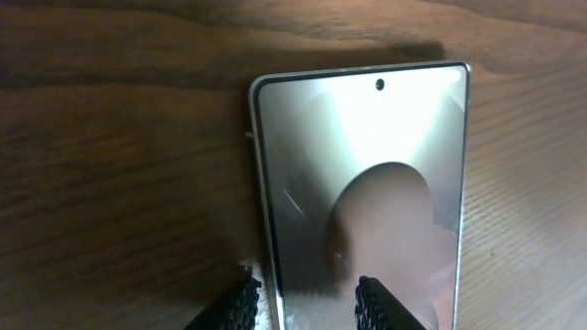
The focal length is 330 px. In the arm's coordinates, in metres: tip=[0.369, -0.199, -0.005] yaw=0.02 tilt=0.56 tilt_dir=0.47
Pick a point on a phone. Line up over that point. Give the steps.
Phone: at (358, 134)
Spot straight below the gripper: (293, 288)
Offset right in the picture ~ 0.021 m
Offset up in the picture ~ 0.047 m
Picture right, in the arm's axes = (cos(yaw), sin(yaw)) = (cos(0.02), sin(0.02)) = (1.000, 0.020)
Picture up, in the arm's axes = (-sin(yaw), cos(yaw)) = (-0.020, 1.000)
Move = offset right * picture right + offset up * picture up = 0.021 * (1.000, 0.020) + 0.047 * (-0.020, 1.000) = (0.020, 0.047) m
Target = tip + move = (0.369, -0.199) + (0.020, 0.047) = (0.389, -0.152) m
Distance to move = sqrt(0.020**2 + 0.047**2) = 0.051 m
Lined up to begin with (within 0.02 m)? 0.051 >= 0.02, so no
